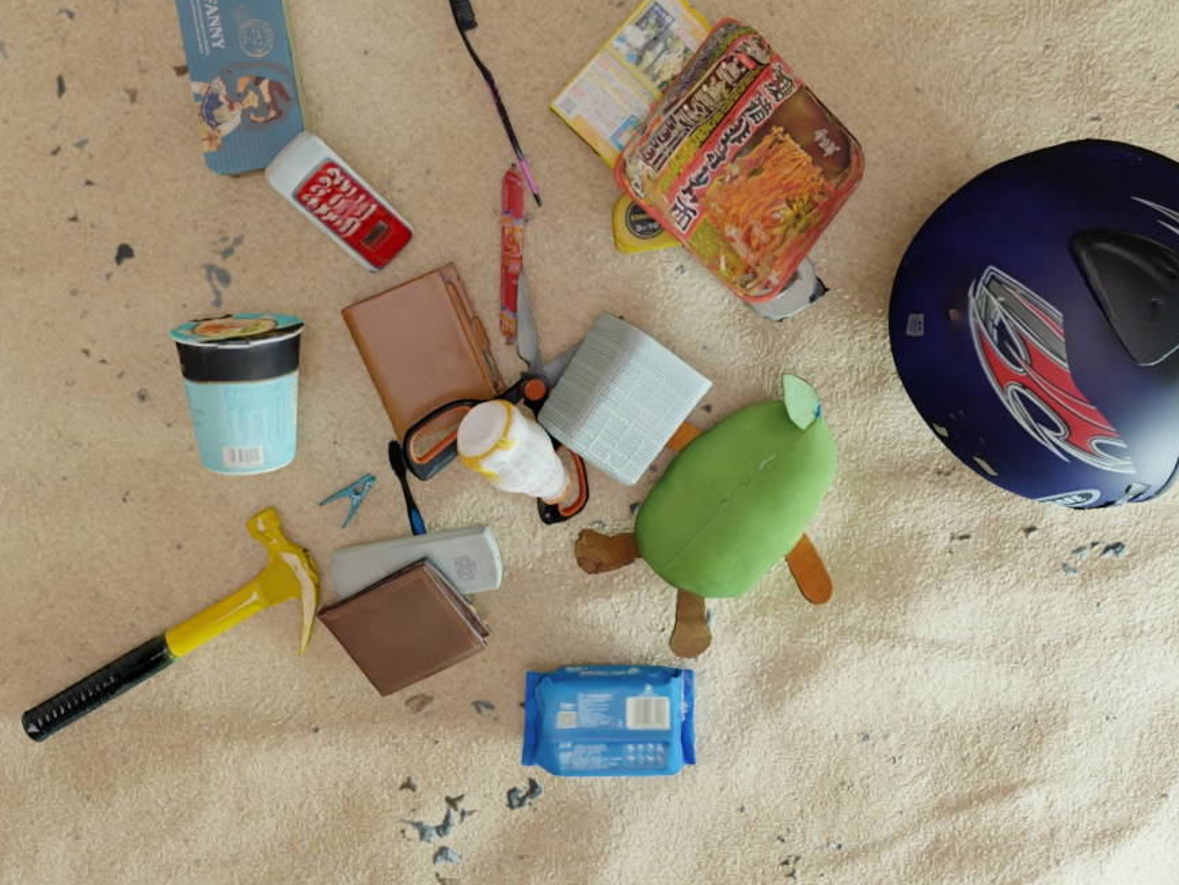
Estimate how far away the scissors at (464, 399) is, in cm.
106.9
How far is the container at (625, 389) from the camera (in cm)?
103.6
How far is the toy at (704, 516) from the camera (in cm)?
106.5
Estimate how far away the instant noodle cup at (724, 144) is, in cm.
100.6
